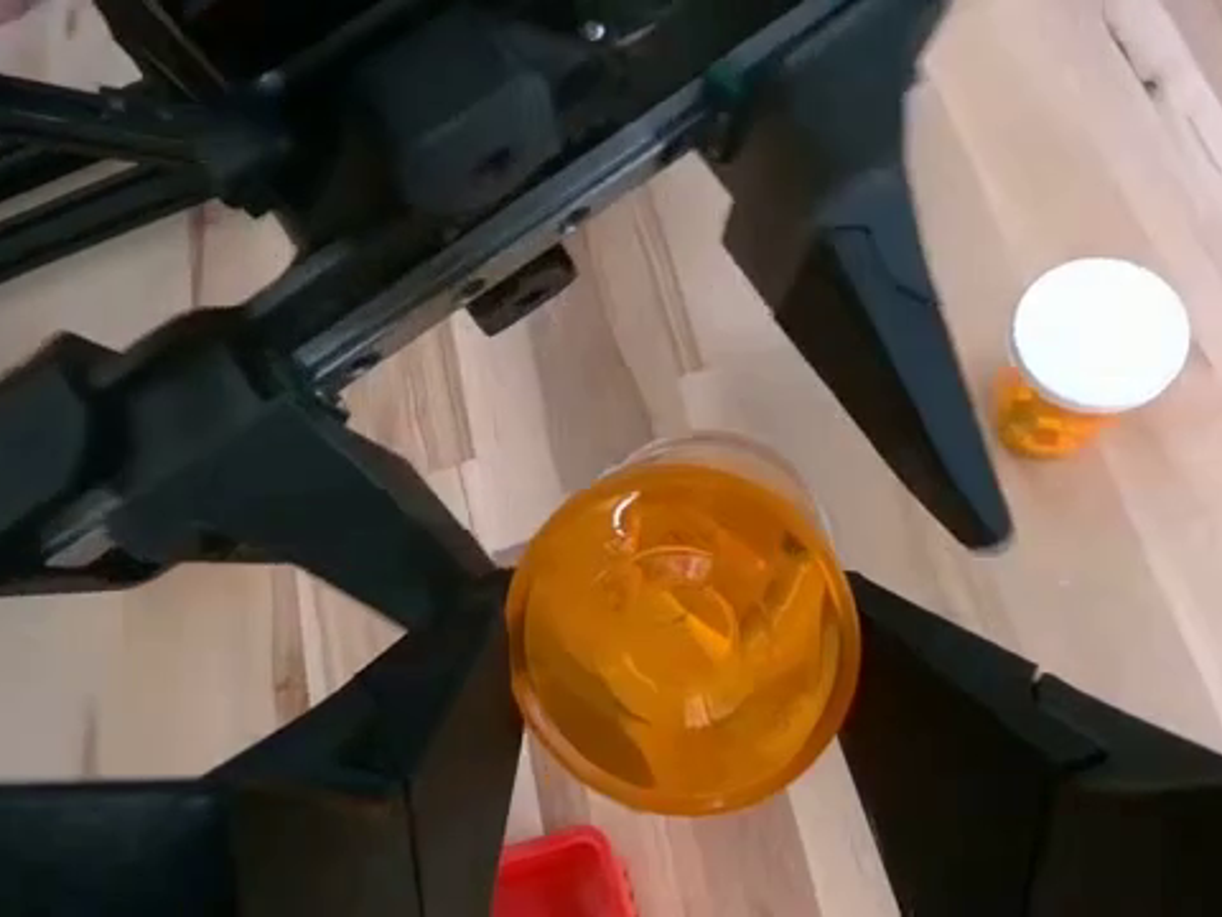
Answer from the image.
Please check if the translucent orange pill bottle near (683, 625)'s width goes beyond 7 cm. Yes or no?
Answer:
no
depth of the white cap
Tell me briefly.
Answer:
Somewhere near 23 cm.
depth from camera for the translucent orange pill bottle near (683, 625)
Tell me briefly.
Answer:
It's about 9 cm away.
